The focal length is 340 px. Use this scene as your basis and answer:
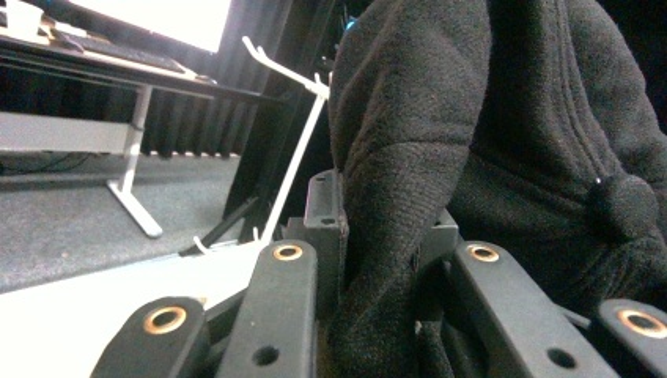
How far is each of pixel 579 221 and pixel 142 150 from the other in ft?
7.80

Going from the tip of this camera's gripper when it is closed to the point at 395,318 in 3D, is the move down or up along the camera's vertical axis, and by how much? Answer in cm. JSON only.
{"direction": "down", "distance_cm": 2.2}

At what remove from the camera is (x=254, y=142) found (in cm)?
147.6

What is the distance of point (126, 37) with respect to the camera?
1470 mm

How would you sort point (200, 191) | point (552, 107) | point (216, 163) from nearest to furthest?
point (552, 107)
point (200, 191)
point (216, 163)

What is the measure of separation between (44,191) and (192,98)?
0.94m

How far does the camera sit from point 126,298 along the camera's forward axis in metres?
0.50

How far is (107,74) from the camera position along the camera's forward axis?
0.92 metres

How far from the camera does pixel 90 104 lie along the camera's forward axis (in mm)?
1703

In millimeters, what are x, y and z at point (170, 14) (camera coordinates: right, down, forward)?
(-656, -702, 1365)

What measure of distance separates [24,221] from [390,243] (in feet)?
5.77

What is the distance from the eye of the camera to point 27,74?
1467 millimetres

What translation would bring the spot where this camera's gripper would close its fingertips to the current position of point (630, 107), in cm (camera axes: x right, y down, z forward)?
(11.7, -4.2, 3.1)

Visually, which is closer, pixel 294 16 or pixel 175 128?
pixel 294 16

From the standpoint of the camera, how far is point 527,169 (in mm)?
127

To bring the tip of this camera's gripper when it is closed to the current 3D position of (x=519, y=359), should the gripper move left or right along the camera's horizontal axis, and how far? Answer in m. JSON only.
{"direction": "right", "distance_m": 0.017}

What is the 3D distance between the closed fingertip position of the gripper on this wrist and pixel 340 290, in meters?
0.04

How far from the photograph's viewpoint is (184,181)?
6.841ft

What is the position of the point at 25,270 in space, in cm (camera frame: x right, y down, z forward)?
(-103.8, 27.2, 114.4)

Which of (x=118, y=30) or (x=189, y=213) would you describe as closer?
(x=118, y=30)

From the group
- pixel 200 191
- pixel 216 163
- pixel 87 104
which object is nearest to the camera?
pixel 87 104

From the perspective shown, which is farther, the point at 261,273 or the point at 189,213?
the point at 189,213

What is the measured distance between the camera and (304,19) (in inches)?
53.87

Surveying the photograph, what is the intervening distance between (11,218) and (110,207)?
350 mm

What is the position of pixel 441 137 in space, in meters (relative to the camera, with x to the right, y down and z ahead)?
(0.025, -0.012, 0.081)

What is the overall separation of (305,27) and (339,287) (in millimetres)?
1482

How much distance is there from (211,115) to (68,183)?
93.1 centimetres
